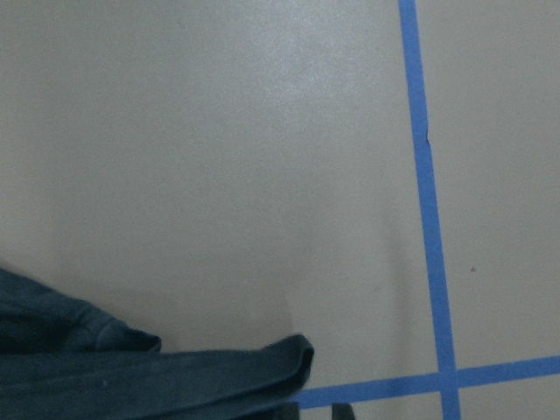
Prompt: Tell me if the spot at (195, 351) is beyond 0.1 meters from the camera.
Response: yes

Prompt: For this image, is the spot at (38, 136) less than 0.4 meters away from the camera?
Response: yes

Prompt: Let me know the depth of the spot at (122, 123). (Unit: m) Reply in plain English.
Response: The photo places the spot at (122, 123) at a depth of 0.213 meters.

